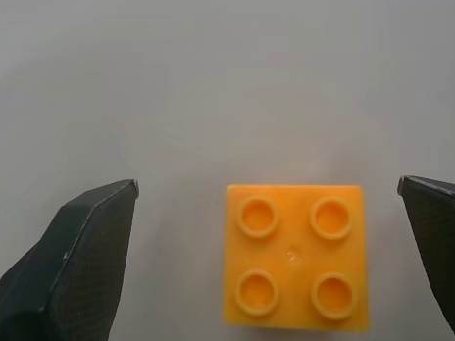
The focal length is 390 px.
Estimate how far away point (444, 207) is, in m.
0.079
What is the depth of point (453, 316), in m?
0.077
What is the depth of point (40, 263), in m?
0.061
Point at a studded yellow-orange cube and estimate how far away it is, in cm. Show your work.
Location: (295, 239)
Endpoints: (295, 328), (297, 186)
Apparent size = sqrt((297 - 295)^2 + (328 - 186)^2) = 142 px
Actual size: about 3.1 cm
Distance from the camera = focal length * actual size / apparent size = 390 * 3.1 / 142 = 8.5 cm
